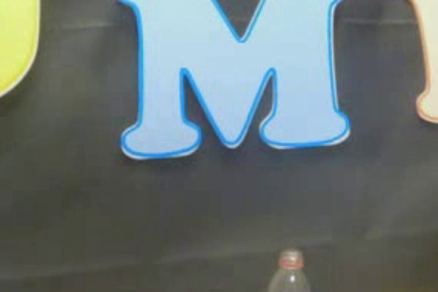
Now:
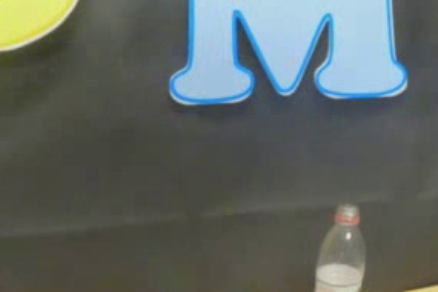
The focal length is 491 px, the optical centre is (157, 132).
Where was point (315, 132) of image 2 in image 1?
[261, 181]
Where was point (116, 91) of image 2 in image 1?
[71, 145]
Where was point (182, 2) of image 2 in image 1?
[132, 60]
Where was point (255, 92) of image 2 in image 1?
[203, 146]
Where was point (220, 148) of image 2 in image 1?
[171, 198]
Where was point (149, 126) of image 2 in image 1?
[104, 178]
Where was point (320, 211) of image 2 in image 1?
[266, 256]
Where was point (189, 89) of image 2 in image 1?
[140, 145]
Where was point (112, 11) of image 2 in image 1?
[67, 69]
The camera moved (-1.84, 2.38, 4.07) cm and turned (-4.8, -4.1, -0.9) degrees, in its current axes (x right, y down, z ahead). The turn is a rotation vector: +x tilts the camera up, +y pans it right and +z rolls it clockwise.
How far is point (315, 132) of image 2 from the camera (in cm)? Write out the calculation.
In image 1: (261, 181)
Lens distortion: too large to triangulate
Depth: about 66.5 cm
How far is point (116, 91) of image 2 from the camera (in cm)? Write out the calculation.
In image 1: (71, 145)
Lens distortion: too large to triangulate
Depth: about 64.5 cm
